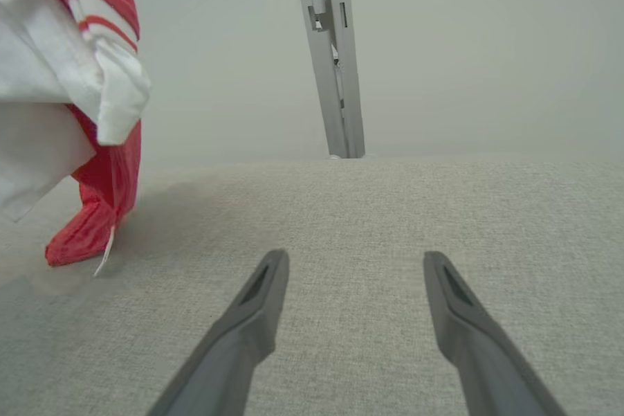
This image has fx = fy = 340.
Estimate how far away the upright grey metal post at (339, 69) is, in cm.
61.7
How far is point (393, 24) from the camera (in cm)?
54.4
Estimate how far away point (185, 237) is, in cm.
28.4
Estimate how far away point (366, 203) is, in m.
0.289
